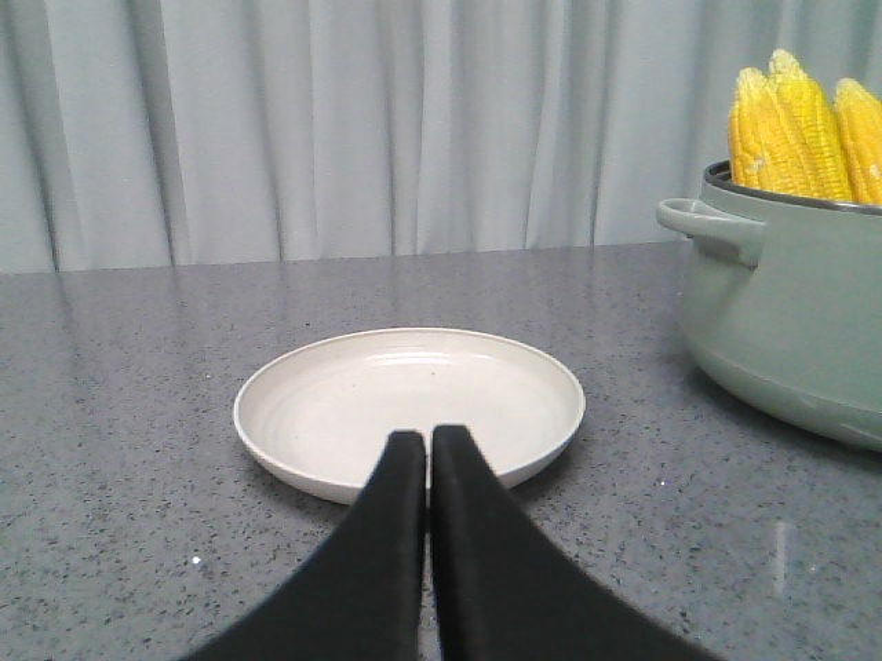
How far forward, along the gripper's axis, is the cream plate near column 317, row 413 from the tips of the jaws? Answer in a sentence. The forward distance from the fingertips along the tool axis to the cream plate near column 317, row 413 is 260 millimetres.
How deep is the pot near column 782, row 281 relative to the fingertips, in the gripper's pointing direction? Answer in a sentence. Along the gripper's pointing direction, the pot near column 782, row 281 lies ahead of the fingertips by 235 millimetres.
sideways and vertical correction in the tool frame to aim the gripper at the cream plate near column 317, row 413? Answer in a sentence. To center the cream plate near column 317, row 413 on the tool axis, the gripper moves 61 millimetres left and 143 millimetres down.
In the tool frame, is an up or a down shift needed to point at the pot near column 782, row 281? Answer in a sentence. For pointing at the pot near column 782, row 281, the required vertical shift in gripper coordinates is down.
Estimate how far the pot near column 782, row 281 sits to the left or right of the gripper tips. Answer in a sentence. The left/right displacement of the pot near column 782, row 281 relative to the tool tip is 189 millimetres right.
